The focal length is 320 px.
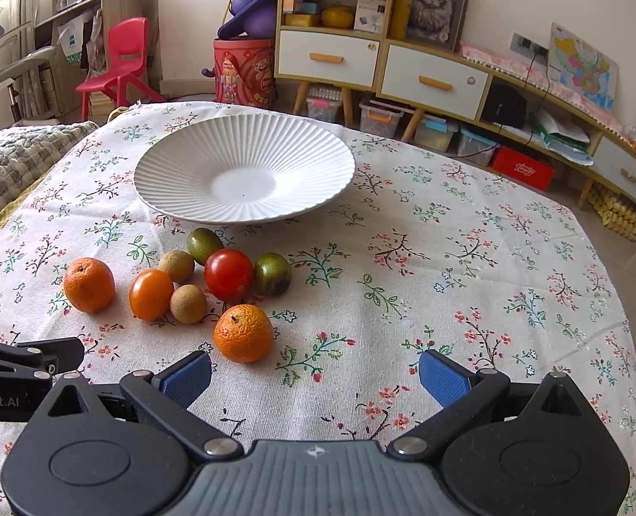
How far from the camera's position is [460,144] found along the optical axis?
3.772 ft

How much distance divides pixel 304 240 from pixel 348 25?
3.798 ft

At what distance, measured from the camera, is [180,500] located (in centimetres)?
3.7

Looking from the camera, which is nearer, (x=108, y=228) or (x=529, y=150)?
(x=108, y=228)

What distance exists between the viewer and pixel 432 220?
0.32 meters

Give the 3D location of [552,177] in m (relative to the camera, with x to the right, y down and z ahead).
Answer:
(1.041, -0.379, 1.117)

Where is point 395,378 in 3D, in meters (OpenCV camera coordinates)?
(0.050, 0.077, 0.193)

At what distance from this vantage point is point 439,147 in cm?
118.0

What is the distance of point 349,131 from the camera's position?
1.430 ft

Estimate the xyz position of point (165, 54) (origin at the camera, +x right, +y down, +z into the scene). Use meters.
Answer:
(-0.810, -1.113, 1.333)

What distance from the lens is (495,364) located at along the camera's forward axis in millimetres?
205

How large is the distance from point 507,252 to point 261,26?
1.18m

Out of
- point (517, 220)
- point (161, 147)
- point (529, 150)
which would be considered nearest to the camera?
point (161, 147)

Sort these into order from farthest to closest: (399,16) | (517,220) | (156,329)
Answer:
(399,16)
(517,220)
(156,329)

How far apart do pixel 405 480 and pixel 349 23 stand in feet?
4.43

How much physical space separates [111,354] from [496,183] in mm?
502

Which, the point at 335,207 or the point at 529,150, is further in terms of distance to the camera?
the point at 529,150

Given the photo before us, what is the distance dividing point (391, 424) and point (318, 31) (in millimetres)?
1183

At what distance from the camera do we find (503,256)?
296 mm

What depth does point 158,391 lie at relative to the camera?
0.07m

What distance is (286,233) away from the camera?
0.28 metres

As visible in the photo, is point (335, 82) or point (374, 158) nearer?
point (374, 158)

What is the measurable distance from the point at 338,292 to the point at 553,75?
1382mm
